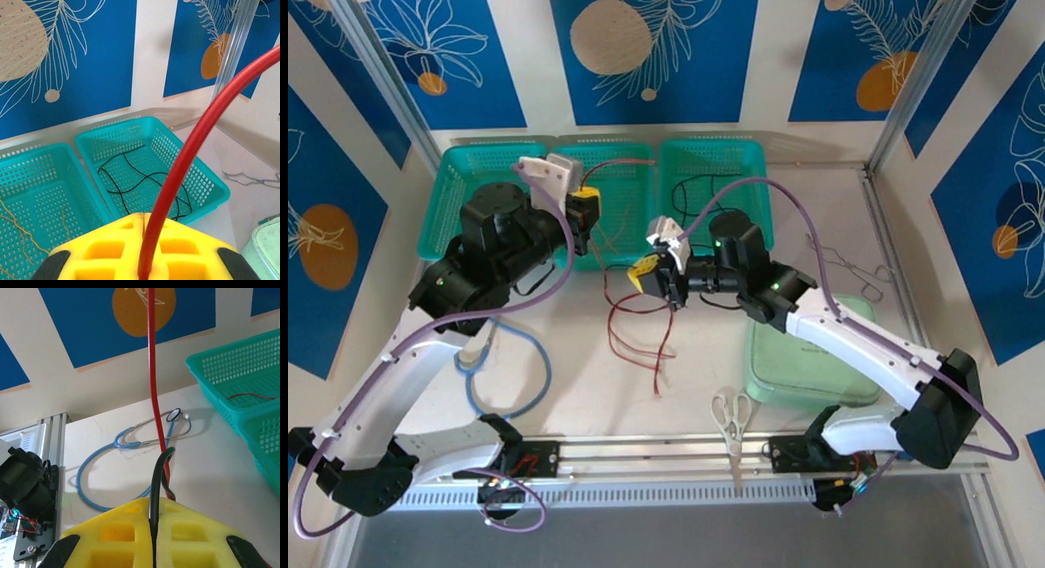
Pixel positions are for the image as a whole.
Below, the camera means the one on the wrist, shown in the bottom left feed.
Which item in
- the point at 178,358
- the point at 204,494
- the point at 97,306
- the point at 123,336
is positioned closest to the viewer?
the point at 204,494

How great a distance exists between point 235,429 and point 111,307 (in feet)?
1.34

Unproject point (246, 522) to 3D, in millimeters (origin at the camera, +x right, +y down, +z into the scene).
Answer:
(173, 153, 362)

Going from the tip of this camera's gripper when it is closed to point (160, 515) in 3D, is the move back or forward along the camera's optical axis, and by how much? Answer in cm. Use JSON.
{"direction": "back", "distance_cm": 1.8}

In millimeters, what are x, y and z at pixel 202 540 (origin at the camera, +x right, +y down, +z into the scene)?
(19, 35, 70)

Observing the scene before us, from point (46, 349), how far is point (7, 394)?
176 millimetres

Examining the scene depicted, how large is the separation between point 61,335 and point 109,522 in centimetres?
59.3

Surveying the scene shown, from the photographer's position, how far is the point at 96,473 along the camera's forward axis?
509 millimetres

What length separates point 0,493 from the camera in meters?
0.36

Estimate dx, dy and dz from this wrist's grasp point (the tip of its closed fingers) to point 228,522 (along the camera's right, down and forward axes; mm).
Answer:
(141, 122, 275)

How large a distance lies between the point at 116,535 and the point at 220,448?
17.54 inches

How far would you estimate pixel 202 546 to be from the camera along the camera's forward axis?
0.196 ft

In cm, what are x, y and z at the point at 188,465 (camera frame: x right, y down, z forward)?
(9.9, 7.8, 46.9)

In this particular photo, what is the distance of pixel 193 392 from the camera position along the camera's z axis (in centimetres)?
65.1

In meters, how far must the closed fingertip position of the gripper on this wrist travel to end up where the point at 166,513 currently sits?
0.02

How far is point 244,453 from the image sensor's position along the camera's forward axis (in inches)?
18.16

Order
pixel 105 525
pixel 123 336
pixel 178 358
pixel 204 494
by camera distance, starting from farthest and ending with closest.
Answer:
pixel 178 358 > pixel 123 336 > pixel 204 494 > pixel 105 525

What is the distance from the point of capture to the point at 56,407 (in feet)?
2.29

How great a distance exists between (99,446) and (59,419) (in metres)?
0.20

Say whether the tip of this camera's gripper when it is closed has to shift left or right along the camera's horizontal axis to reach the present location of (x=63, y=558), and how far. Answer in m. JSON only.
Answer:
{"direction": "left", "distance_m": 0.024}

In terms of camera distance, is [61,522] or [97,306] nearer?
[61,522]

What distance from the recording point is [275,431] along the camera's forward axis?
0.41 meters

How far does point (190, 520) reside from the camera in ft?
0.24

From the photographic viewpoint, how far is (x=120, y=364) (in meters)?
0.65

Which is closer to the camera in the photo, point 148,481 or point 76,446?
point 148,481

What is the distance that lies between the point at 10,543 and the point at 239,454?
0.47m

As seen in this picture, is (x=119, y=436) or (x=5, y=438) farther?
(x=5, y=438)
